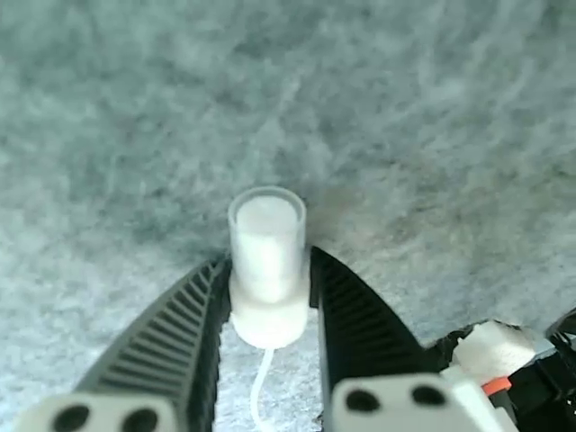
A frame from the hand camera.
What is the distance between pixel <54, 354> and pixel <207, 166>, measured point to point? Answer in m. Leave out the unit.
Answer:
0.083
Quick one: depth of pixel <40, 366>? Answer in m. Leave out the unit.
Answer:
0.130
From the camera, how far is pixel <419, 331>? Answer in m. Leave out the unit.
Answer:
0.189
Estimate the distance between the camera and pixel <54, 354>. Answer in m. Leave out the unit.
Answer:
0.128
Tell me how far it is between pixel <453, 180> and pixel <40, 279>. Answer in m. Leave out the unit.
Answer:
0.121
